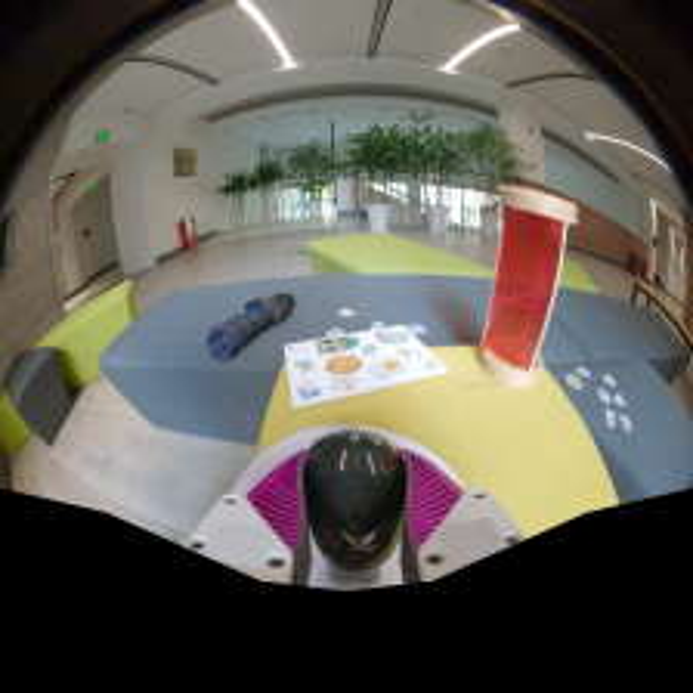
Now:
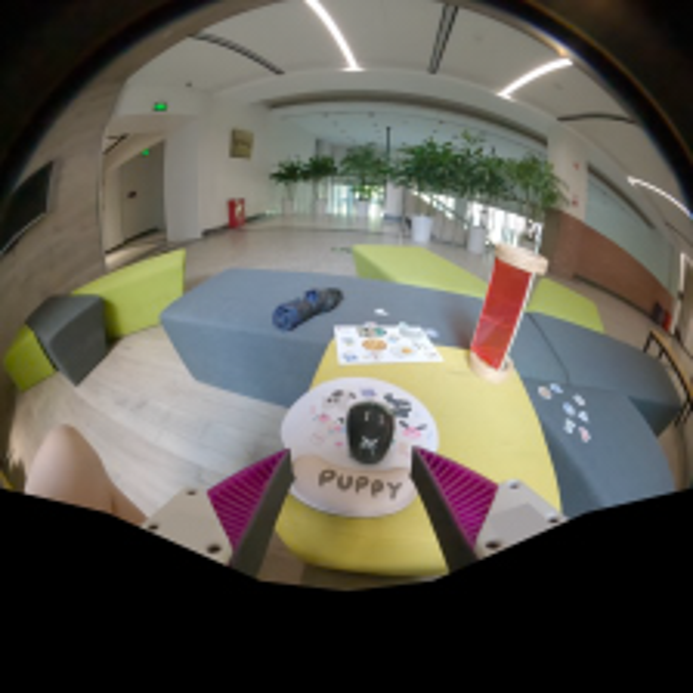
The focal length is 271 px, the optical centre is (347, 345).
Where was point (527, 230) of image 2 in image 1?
[487, 202]
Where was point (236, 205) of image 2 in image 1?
[187, 225]
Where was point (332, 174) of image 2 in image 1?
[280, 178]
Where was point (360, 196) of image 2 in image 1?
[311, 196]
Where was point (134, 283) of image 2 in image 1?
[83, 326]
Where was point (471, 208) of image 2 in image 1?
[426, 191]
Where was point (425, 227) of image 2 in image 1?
[382, 215]
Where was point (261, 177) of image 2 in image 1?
[208, 193]
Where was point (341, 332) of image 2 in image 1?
[295, 353]
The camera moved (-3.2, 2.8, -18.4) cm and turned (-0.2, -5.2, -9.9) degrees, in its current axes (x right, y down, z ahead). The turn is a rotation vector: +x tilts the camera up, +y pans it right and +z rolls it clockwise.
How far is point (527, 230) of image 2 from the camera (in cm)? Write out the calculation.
In image 1: (487, 202)
Lens distortion: too large to triangulate
Depth by eye ≈ 360.0 cm
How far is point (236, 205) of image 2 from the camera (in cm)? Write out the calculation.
In image 1: (187, 225)
Lens distortion: too large to triangulate
Depth by eye ≈ 453.7 cm
